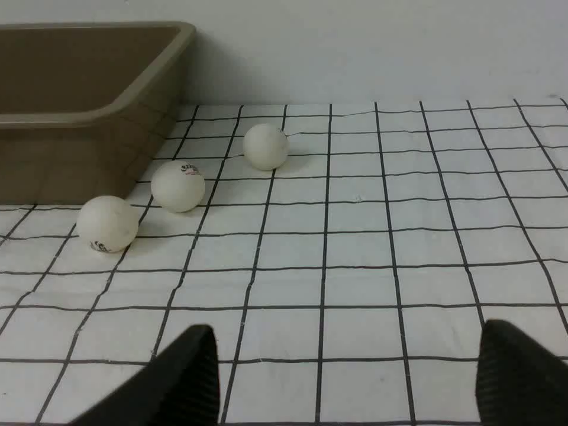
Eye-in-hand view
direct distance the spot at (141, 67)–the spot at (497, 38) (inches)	14.1
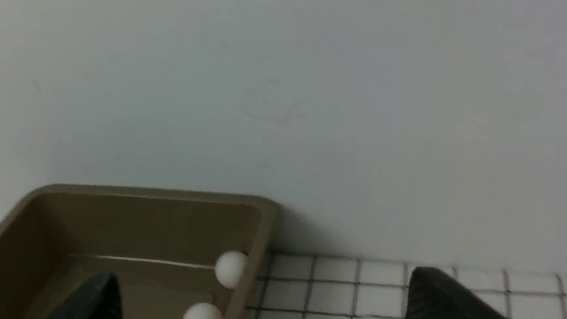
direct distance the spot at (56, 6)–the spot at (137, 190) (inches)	8.5
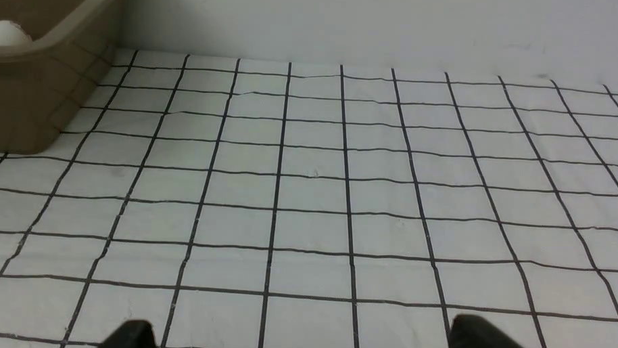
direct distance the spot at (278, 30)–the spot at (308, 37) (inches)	1.1
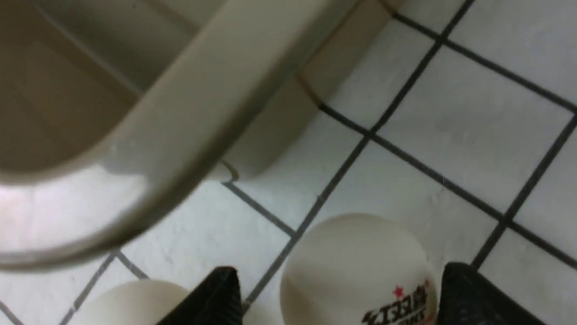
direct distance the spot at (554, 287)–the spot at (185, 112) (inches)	4.4
